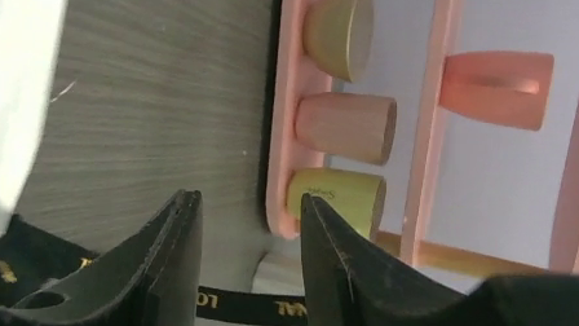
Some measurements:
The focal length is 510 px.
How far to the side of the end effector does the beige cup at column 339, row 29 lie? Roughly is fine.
4 inches to the right.
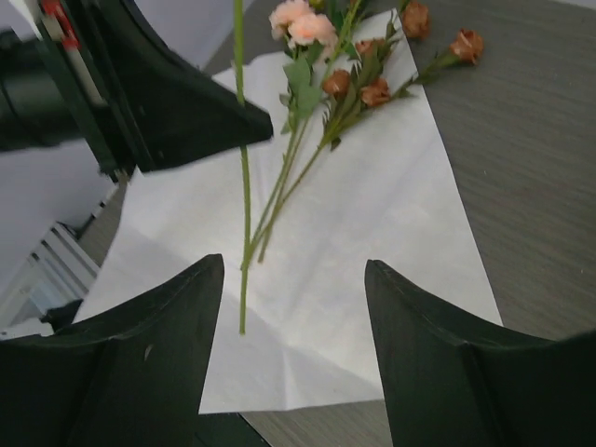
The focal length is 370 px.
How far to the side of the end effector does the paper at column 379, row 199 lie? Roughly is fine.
4 inches to the right.
